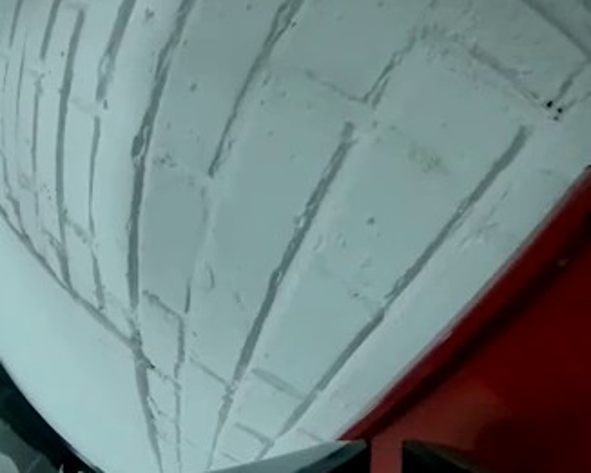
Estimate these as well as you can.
Question: What distance separates the spot at 423,328 from the camera?
a. 6.9 centimetres b. 13.2 centimetres
Answer: b.

Question: between the spot at 465,98 and the spot at 267,84 which is further from camera
a. the spot at 465,98 b. the spot at 267,84
Answer: b.

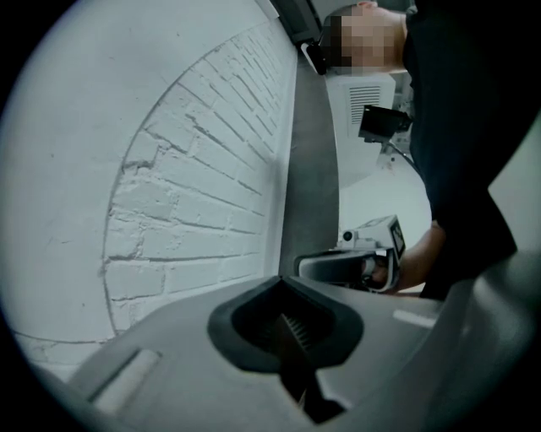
Question: What distance separates the spot at 293,225 from the camera?
a. 169.2 centimetres b. 46.6 centimetres c. 88.8 centimetres d. 24.5 centimetres
Answer: b.

Question: between the spot at 262,97 and the spot at 183,126 which is further from camera
a. the spot at 183,126 b. the spot at 262,97
Answer: b.

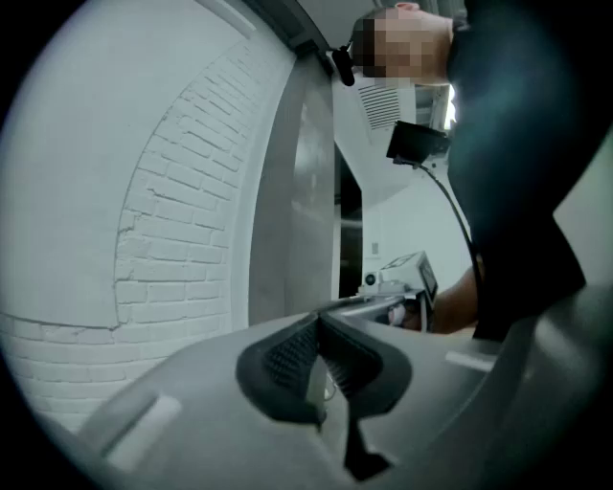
Question: What distance separates the spot at 347,244 from the camera?
a. 638.0 centimetres b. 307.9 centimetres
Answer: b.

Question: between the spot at 364,222 and the spot at 405,247 which is further from camera
a. the spot at 364,222 b. the spot at 405,247
Answer: a.

